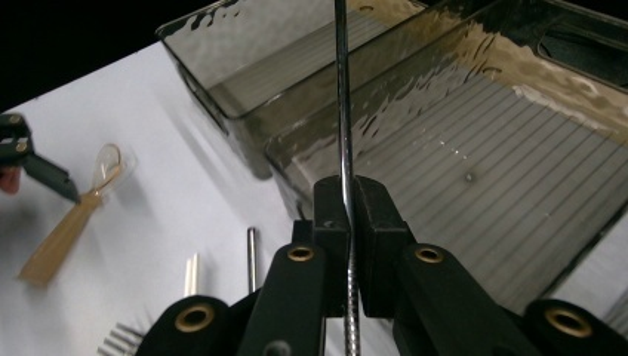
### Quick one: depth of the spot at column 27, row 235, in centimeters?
Around 27.2 cm.

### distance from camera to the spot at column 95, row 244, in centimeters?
Around 25.9 cm.

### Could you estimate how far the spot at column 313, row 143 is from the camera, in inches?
Around 8.8 in.

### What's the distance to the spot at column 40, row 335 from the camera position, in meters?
Around 0.222 m.

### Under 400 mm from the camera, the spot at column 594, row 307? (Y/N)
Y.

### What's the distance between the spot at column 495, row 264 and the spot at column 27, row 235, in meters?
Around 0.369 m.

